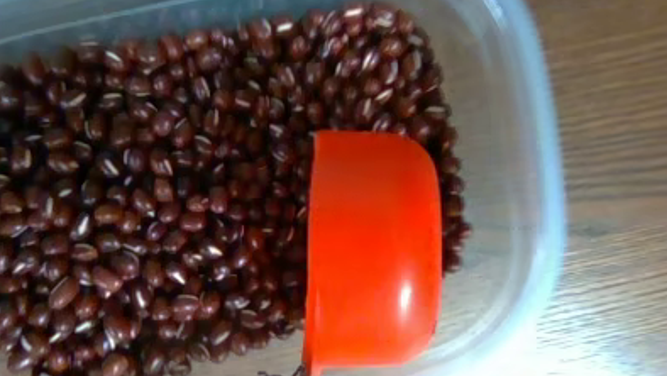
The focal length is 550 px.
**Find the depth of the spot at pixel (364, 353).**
It's about 10 centimetres away.

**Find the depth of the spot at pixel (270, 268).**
It's about 15 centimetres away.

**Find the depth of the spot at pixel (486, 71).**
It's about 14 centimetres away.

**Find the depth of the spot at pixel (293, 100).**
It's about 16 centimetres away.

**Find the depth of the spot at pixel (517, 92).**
It's about 13 centimetres away.

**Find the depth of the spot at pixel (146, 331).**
It's about 15 centimetres away.

